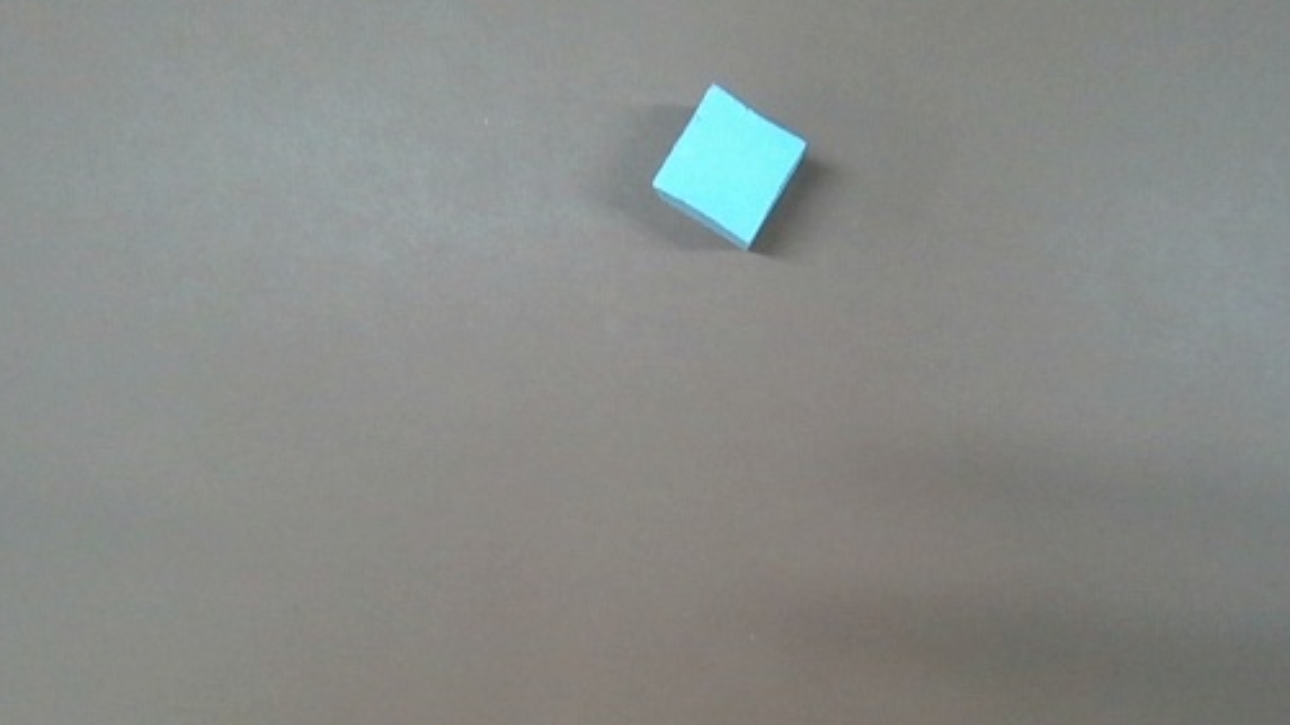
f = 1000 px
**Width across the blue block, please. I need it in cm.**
6.1

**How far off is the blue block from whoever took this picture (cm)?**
51.8

